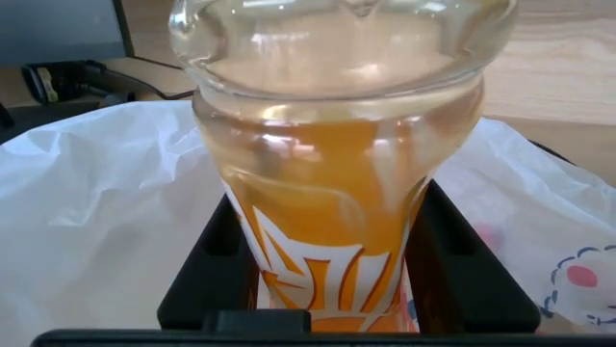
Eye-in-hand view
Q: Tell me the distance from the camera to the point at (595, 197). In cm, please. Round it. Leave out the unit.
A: 15
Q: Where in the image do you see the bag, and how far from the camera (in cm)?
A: (106, 202), 12 cm
